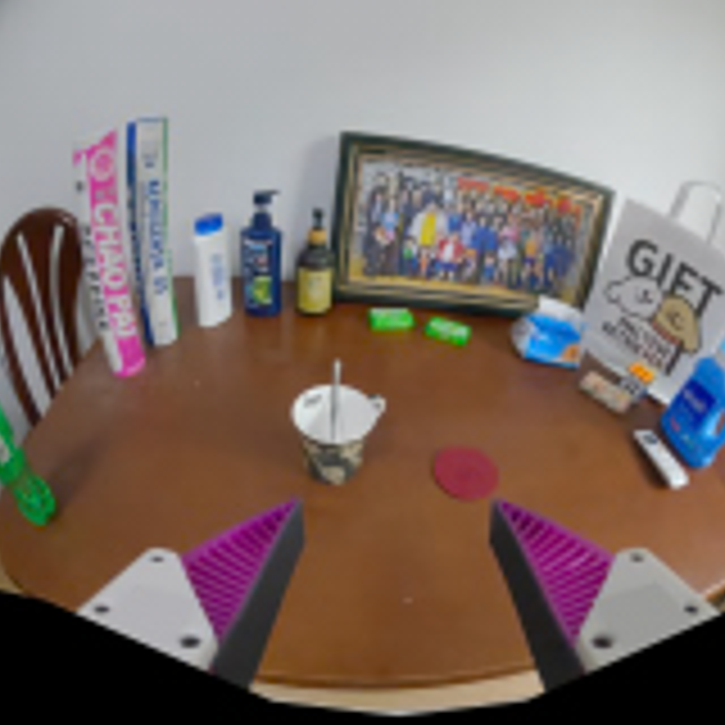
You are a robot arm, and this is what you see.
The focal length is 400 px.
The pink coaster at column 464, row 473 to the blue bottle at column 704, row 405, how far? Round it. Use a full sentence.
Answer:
The estimated distance from the blue bottle at column 704, row 405 to the pink coaster at column 464, row 473 is 18 in.
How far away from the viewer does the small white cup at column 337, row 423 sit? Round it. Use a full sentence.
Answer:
In this image, the depth of the small white cup at column 337, row 423 is roughly 19 in.
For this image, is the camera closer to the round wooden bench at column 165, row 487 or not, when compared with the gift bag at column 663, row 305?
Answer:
Yes.
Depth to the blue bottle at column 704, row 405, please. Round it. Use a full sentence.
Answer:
The blue bottle at column 704, row 405 lies at roughly 19 in from the camera.
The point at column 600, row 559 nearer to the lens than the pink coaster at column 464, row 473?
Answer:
Yes.
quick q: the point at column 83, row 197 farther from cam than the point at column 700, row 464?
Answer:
No.
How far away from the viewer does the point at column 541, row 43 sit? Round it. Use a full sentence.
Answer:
The point at column 541, row 43 sits 22 in from the camera.
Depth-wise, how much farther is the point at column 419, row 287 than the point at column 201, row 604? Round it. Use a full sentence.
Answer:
Along the depth axis, the point at column 419, row 287 lies beyond the point at column 201, row 604 by 30 in.
